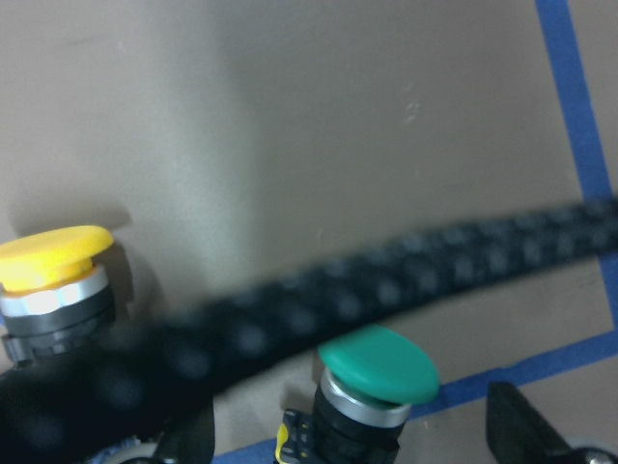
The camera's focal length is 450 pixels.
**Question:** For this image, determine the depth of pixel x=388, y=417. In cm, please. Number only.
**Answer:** 13.6

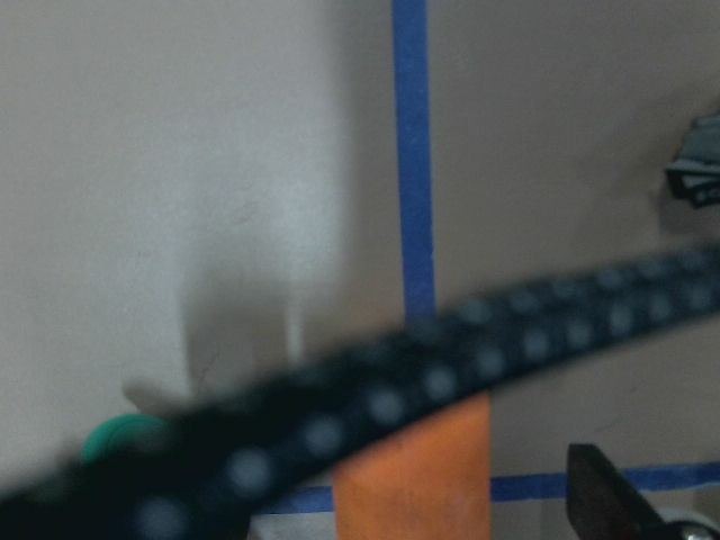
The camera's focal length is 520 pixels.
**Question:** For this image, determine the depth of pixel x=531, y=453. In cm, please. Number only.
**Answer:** 18.5

